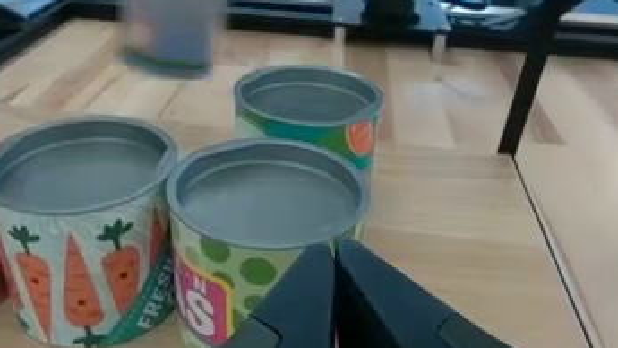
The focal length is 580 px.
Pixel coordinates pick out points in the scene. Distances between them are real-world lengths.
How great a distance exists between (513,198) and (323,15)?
0.41 metres

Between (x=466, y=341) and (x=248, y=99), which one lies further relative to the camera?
(x=248, y=99)

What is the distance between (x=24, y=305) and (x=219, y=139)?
0.561 ft

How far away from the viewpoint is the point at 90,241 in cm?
17.7

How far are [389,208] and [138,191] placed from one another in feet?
0.48

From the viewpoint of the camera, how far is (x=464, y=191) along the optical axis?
1.017 ft

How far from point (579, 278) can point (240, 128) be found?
206 millimetres

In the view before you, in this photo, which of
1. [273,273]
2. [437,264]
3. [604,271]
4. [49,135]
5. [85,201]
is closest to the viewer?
[273,273]

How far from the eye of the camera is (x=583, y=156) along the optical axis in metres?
0.45

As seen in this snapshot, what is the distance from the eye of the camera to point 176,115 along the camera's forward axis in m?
0.45

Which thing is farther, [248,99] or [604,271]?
[604,271]

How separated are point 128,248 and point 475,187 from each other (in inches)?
7.72

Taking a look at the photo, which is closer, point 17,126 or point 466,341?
point 466,341

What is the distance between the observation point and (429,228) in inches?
11.05

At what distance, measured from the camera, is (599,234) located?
36.0 centimetres

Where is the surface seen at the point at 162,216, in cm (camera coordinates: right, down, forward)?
(-4.9, 1.4, 19.2)

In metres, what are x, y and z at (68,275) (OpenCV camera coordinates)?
(-0.077, 0.032, 0.181)

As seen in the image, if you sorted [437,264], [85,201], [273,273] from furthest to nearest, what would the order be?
[437,264] > [85,201] > [273,273]

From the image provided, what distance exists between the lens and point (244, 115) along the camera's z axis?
0.801ft

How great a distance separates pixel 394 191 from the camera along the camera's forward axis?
306mm

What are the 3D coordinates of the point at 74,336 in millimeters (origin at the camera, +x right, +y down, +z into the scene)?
(-81, 56, 195)

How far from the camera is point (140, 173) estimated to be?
0.21 m

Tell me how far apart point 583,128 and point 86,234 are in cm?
43.1
